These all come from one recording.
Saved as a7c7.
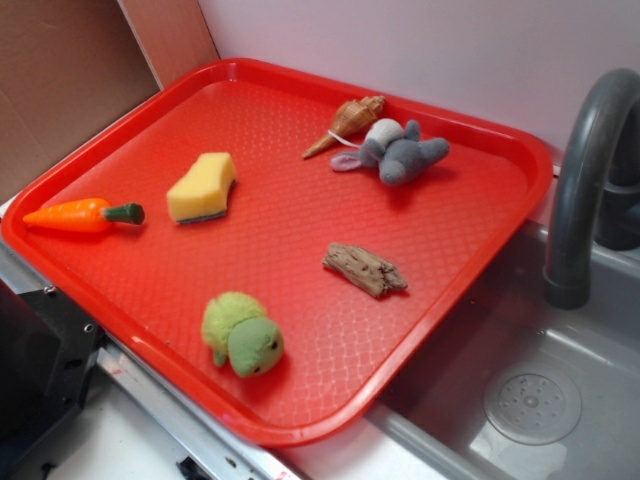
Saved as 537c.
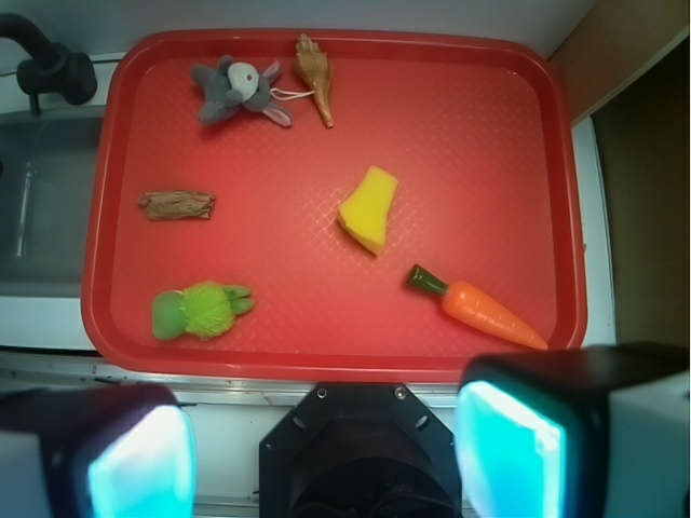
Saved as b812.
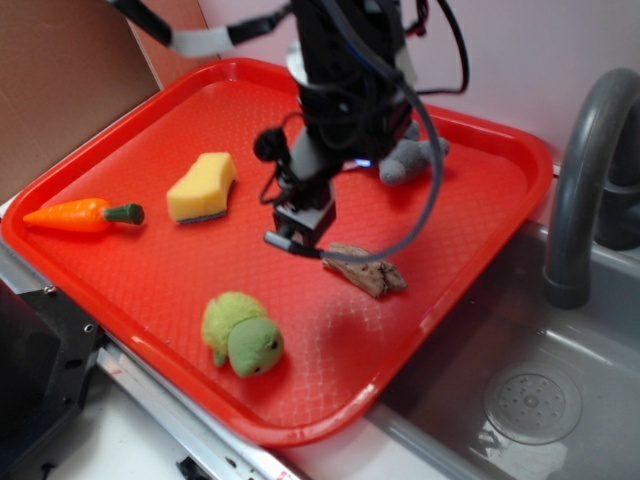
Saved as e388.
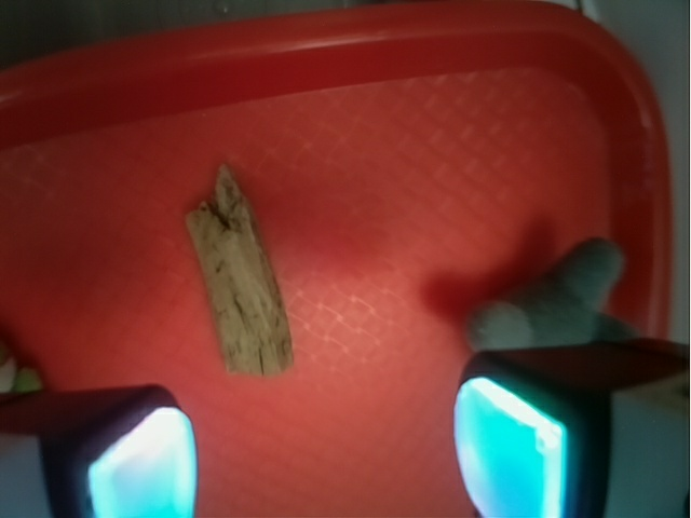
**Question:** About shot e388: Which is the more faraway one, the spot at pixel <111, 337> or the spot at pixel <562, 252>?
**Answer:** The spot at pixel <562, 252> is more distant.

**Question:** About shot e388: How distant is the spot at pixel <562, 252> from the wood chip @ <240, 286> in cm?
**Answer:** Best guess: 12.1 centimetres.

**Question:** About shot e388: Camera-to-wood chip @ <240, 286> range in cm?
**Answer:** That's 10.2 centimetres.

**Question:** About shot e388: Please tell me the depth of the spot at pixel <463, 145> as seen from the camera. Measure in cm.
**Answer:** I'd estimate 12.1 centimetres.

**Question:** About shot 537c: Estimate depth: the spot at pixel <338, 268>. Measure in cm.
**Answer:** About 29.6 centimetres.

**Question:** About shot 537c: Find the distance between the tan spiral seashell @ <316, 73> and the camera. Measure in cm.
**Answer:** The tan spiral seashell @ <316, 73> sits about 30.1 centimetres away.

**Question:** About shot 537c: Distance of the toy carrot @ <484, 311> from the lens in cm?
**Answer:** Around 27.6 centimetres.

